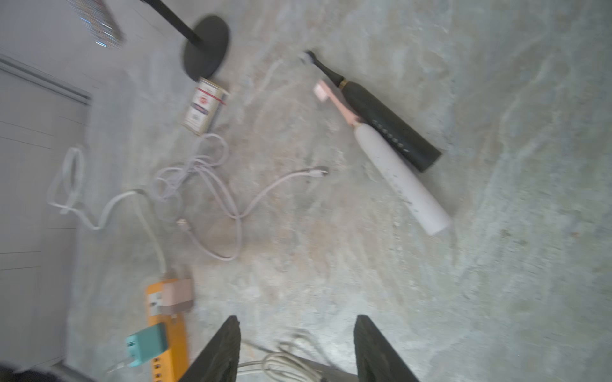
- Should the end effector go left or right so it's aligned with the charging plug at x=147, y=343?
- Should be left.
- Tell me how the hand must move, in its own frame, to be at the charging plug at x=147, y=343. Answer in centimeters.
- Go 22.3 centimeters to the left, 22.9 centimeters down and 13.4 centimeters forward.
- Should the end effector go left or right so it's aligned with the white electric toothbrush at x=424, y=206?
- Should be right.
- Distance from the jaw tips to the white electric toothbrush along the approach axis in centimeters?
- Around 13.2 centimeters to go.
